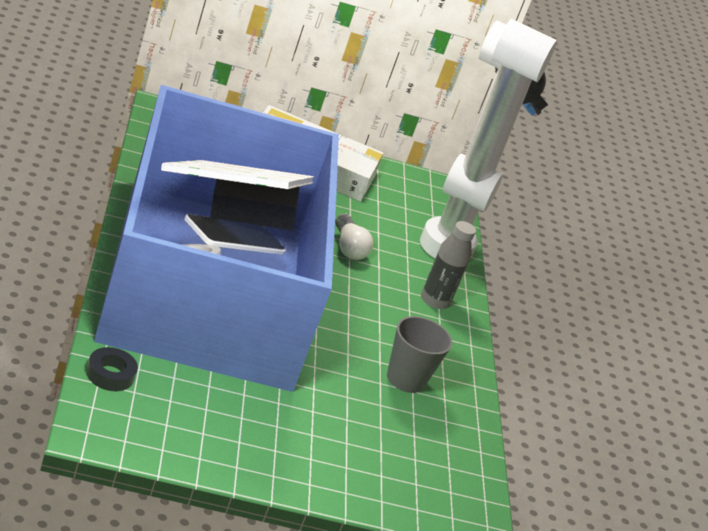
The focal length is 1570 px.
Q: Estimate how far from the lens the bottle seen at 449,267 is.
A: 2.22m
Q: What's the distance to the phone seen at 234,234 from the camera position?
A: 2.10m
Q: Order the spot at 286,39 and the bulb seen at 353,238 by distance to the camera: which is closest?
A: the bulb seen at 353,238
Q: Depth estimate for the cup seen at 417,352, please.
A: 2.03m
Q: depth from camera for the spot at 178,133
A: 2.23m
